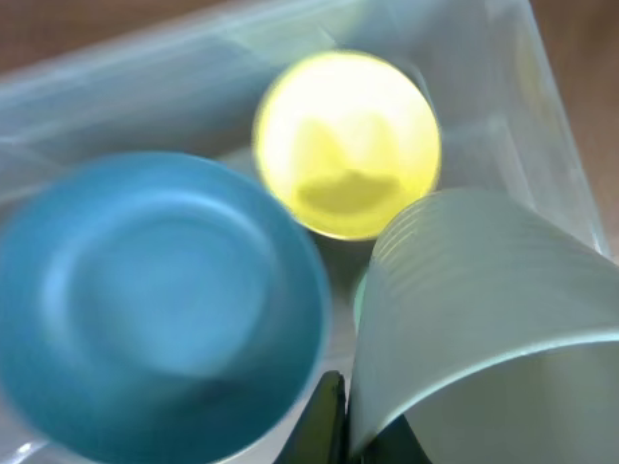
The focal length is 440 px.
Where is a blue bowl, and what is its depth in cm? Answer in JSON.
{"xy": [155, 318], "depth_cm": 30.9}
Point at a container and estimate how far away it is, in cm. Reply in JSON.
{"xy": [38, 125], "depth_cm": 29.5}
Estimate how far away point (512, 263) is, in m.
0.08
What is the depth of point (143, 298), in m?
0.31
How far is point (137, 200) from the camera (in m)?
0.29
